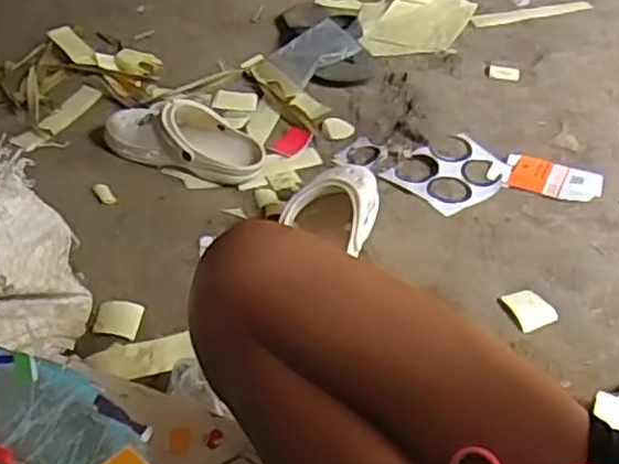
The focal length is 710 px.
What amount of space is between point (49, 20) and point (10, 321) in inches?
37.80

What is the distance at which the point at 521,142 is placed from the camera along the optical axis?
1002mm

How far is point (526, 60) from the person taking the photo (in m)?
1.16

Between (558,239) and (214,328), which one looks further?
(558,239)

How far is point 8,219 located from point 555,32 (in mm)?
954

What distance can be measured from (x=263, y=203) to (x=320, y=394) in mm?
555

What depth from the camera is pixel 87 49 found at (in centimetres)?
121.5

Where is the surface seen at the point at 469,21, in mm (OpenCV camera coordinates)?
(276, -367, 1268)

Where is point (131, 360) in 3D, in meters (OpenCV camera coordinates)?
(-0.183, 0.133, 0.718)

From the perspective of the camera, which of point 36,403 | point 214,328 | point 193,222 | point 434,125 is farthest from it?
point 434,125

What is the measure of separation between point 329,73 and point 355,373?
0.80 meters

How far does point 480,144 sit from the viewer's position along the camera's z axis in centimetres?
100.4

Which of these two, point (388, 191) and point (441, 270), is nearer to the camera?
point (441, 270)

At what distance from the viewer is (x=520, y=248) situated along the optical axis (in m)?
0.86

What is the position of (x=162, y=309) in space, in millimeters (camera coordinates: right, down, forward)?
(-165, 86, 784)

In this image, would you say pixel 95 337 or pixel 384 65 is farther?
pixel 384 65

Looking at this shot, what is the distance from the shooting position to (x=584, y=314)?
78.7cm

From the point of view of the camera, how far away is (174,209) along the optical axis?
3.022ft

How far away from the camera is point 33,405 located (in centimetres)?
38.2

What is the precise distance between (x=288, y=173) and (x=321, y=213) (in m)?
0.16

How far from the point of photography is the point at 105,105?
112.9 centimetres

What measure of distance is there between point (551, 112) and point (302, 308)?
2.426 ft

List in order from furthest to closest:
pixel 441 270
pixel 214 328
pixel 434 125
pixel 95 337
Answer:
1. pixel 434 125
2. pixel 441 270
3. pixel 95 337
4. pixel 214 328
